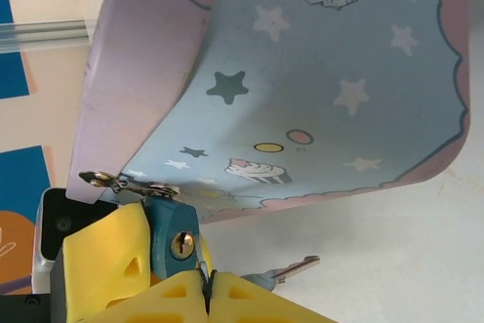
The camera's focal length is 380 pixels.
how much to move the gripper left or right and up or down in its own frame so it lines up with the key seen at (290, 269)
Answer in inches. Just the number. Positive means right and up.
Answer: (2.1, -4.1)
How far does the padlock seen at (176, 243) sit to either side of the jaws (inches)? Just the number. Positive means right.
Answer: -0.4
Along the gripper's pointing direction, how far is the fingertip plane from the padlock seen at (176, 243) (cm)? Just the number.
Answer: 2.3
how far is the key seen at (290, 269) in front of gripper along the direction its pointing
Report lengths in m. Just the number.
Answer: 0.121
